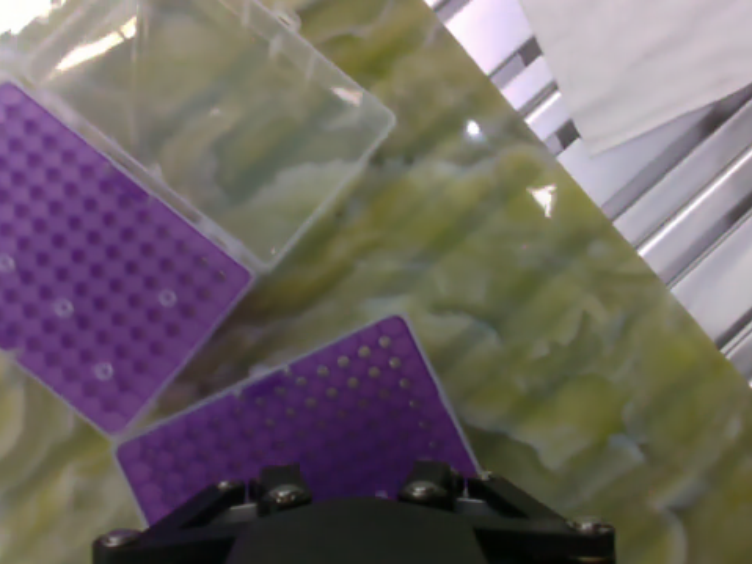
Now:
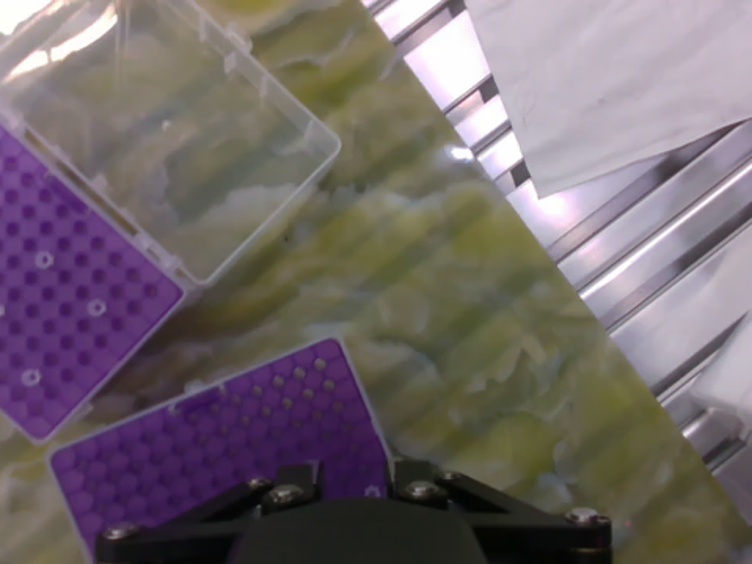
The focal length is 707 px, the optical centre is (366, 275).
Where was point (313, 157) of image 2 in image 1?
[361, 132]
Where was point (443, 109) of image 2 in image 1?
[488, 73]
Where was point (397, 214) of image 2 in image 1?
[449, 183]
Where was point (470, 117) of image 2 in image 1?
[515, 79]
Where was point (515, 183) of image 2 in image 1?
[563, 144]
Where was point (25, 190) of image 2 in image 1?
[85, 183]
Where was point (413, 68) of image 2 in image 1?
[455, 34]
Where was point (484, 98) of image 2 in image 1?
[525, 61]
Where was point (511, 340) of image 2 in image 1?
[571, 302]
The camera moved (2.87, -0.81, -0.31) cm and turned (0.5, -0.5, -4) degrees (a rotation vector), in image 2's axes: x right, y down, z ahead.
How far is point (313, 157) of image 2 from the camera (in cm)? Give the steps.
In image 1: (361, 132)
Lens distortion: small
With the camera's turn undone = (361, 132) rotated by (-0.5, 0.5, 4) degrees = (377, 139)
Parallax in x = 377 - 313 = 64 px
Pixels from centre = 377 - 366 = 11 px
Depth = (focal length · move right - pixels from centre · move ahead) / parallax = (707 · 2.87 - 11 · (-0.31)) / 64 = (2029.09 - (-3.41)) / 64 = 2032.5 / 64 = 31.8 cm
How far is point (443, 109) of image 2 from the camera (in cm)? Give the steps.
In image 1: (488, 73)
Lens distortion: small
With the camera's turn undone = (488, 73) rotated by (-0.5, 0.5, 4) degrees = (508, 89)
Parallax in x = 508 - 443 = 65 px
Pixels from centre = 508 - 366 = 142 px
Depth = (focal length · move right - pixels from centre · move ahead) / parallax = (707 · 2.87 - 142 · (-0.31)) / 65 = (2029.09 - (-44.02)) / 65 = 2073.11 / 65 = 31.9 cm
